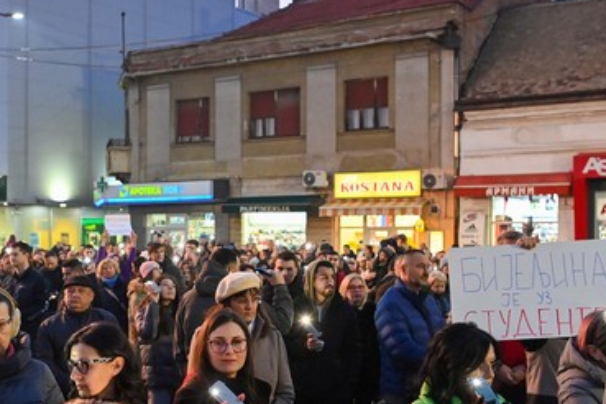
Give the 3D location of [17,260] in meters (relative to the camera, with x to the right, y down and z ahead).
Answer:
(-3.56, 0.72, 10.06)

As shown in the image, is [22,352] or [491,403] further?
[22,352]

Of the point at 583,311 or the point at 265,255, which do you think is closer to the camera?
the point at 583,311

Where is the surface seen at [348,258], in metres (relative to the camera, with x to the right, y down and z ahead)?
(0.84, 1.07, 15.77)

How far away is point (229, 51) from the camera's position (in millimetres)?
29062

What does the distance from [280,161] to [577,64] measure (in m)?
9.40

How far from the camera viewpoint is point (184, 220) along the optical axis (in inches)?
1174

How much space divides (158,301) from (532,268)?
11.9 ft

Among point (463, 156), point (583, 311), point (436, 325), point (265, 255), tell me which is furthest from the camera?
point (463, 156)

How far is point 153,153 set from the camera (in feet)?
101

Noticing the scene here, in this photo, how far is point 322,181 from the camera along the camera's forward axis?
89.1ft

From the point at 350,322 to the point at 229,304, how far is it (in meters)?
2.17

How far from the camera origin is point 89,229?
122 ft

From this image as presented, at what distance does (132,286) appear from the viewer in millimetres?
8631

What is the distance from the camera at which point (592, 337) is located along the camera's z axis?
3724mm

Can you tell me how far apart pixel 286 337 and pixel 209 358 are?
345 cm

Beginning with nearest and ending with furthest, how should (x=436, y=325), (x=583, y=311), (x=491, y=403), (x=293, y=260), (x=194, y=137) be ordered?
(x=491, y=403), (x=583, y=311), (x=436, y=325), (x=293, y=260), (x=194, y=137)

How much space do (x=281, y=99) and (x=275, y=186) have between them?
2.96 metres

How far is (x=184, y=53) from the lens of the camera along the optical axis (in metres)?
30.2

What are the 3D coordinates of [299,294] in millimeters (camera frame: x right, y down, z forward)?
(-42, 995, 8928)

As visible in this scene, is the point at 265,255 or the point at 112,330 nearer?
the point at 112,330

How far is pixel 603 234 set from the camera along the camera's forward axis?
77.2 feet

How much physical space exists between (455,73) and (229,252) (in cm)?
1919
